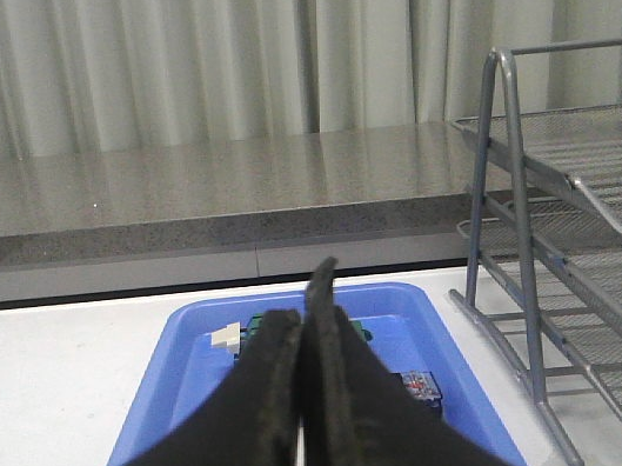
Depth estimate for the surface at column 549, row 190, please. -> 16.2in.
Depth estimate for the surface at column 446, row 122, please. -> 47.9in.
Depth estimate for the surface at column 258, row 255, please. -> 28.7in.
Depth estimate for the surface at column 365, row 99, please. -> 48.5in.
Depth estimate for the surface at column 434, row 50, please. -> 46.8in.
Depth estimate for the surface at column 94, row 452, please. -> 17.9in.
